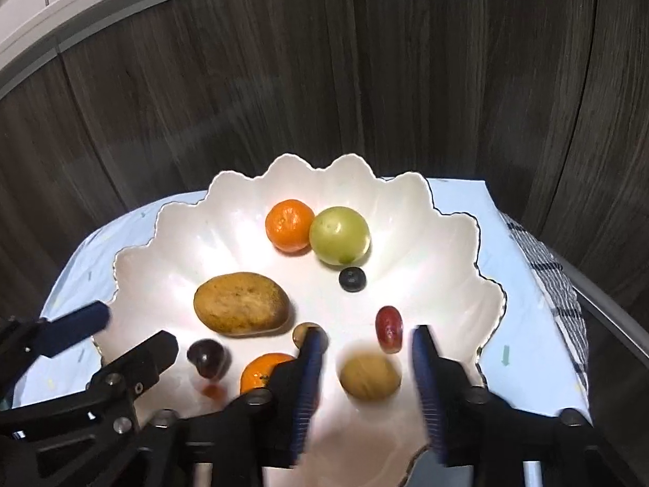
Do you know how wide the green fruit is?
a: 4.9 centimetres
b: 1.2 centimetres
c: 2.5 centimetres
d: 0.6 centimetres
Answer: a
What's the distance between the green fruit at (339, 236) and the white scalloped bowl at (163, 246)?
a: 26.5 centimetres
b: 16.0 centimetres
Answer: b
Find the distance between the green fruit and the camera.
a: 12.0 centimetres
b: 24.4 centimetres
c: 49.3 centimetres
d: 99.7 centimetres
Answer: b
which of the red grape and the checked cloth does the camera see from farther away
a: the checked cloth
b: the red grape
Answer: a
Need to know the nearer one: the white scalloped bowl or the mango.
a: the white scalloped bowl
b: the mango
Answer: b
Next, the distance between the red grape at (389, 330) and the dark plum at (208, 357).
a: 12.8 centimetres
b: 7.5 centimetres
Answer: a
